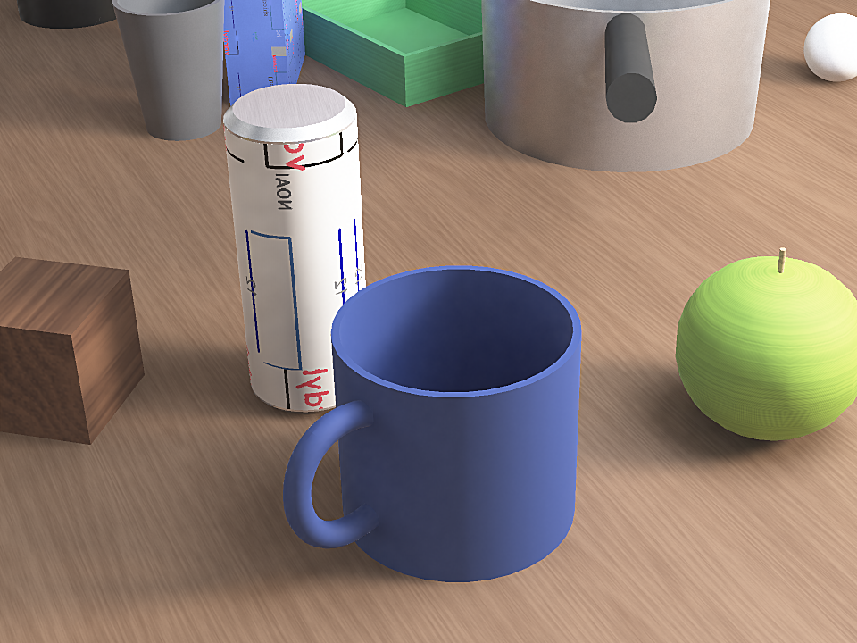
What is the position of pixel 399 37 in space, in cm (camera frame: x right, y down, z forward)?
(-2.0, -19.8, 100.5)

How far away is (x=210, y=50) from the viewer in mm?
847

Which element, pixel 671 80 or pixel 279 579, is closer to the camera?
pixel 279 579

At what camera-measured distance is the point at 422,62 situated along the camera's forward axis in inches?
35.45

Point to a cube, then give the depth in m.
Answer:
(65,348), 0.583 m

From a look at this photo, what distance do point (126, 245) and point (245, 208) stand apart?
204 mm

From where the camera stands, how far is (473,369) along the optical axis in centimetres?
58.4

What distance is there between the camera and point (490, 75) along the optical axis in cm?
85.1

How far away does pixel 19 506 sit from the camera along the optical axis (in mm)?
572

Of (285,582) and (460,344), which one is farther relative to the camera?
(460,344)

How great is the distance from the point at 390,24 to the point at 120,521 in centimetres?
55.6

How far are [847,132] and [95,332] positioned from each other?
1.585ft

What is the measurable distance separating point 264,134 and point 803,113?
447 mm

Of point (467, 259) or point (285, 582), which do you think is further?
point (467, 259)

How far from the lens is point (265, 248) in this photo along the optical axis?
0.58 m

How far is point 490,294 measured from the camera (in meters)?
0.56

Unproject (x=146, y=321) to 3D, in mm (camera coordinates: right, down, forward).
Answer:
(-135, 0, 691)

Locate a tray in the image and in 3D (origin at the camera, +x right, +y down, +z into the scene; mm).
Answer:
(404, 35), at (-17, -201, 1009)

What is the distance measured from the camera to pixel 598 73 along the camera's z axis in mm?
790
